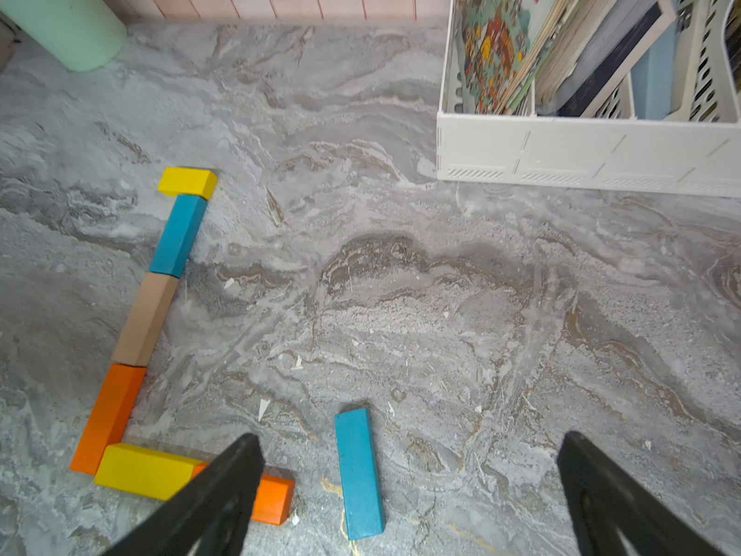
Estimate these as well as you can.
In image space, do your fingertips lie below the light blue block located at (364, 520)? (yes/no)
No.
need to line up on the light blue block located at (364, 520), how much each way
1.6 in to the left, 7.6 in down.
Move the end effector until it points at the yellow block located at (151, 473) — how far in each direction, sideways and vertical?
9.3 in to the left, 7.3 in down.
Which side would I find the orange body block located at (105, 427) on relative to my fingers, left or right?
Left.
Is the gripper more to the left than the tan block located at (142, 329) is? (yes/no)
No.
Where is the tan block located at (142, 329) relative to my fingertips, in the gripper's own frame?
11.2 in to the left, 4.1 in down, 7.9 in forward.
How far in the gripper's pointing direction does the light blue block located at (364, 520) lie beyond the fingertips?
3.2 in.
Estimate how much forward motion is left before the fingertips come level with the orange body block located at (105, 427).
5.5 in.
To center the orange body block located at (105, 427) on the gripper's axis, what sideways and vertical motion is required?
11.6 in to the left, 6.5 in down.
